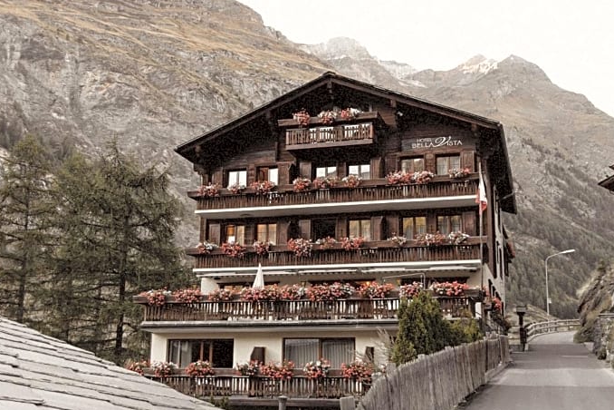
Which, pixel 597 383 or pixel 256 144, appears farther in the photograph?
pixel 256 144

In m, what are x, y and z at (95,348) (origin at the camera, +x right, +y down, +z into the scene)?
(-11.18, 7.59, 38.75)

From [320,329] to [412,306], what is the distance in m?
8.63

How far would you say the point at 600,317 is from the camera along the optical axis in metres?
38.3

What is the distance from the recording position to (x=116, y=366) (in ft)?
29.9

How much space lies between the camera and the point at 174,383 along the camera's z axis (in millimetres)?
28358

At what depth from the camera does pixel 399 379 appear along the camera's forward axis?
13.4 meters

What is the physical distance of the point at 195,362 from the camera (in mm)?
29389

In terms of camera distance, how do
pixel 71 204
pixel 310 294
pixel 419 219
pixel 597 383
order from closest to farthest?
pixel 597 383 → pixel 310 294 → pixel 419 219 → pixel 71 204

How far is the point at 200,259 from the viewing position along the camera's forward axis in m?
35.2

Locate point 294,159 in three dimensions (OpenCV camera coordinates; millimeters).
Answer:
(-618, -2323, 36928)

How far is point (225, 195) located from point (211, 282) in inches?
170

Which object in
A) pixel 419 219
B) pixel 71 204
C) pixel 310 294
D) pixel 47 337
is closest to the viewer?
pixel 47 337

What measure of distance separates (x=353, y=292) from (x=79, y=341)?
17739 millimetres

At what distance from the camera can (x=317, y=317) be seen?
28.6 metres

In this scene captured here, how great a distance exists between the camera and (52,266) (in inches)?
1549

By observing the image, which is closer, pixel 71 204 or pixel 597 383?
pixel 597 383

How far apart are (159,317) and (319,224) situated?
9237 millimetres

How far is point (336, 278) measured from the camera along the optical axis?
3365 centimetres

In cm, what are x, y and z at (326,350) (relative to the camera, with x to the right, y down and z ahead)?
(78, 582, 2921)

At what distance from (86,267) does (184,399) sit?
32.5 meters

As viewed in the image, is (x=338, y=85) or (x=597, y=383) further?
(x=338, y=85)

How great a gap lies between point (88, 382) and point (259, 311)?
875 inches
